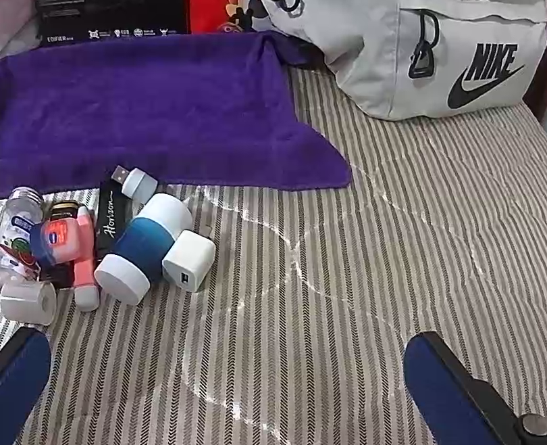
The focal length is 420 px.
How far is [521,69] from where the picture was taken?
0.424 meters

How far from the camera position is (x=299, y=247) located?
0.309m

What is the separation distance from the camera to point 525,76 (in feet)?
1.455

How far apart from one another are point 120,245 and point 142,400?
10.0cm

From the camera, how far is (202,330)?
259 millimetres

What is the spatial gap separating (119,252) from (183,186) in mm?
100

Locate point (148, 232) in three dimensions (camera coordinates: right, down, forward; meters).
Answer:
(-0.082, 0.007, 0.266)

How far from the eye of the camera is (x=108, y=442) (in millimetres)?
204

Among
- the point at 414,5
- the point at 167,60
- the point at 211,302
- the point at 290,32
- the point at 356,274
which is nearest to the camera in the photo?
the point at 211,302

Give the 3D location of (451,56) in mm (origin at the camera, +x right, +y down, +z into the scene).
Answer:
(182, -162, 366)

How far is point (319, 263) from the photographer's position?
11.87 inches

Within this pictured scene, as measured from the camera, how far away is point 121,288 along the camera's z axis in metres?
0.249

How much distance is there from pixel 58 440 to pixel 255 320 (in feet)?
0.489

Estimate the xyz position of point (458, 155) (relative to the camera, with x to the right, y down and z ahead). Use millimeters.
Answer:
(195, -68, 402)

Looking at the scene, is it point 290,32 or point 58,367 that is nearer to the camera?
point 58,367

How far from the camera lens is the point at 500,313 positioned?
285 mm

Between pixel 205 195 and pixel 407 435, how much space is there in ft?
0.773

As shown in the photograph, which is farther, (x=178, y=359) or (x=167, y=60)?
(x=167, y=60)

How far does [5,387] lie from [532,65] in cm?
58.3

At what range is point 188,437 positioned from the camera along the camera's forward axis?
0.701 feet

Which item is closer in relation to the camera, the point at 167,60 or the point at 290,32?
the point at 290,32

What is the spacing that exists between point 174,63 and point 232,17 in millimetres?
91

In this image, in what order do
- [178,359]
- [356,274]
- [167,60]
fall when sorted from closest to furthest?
1. [178,359]
2. [356,274]
3. [167,60]
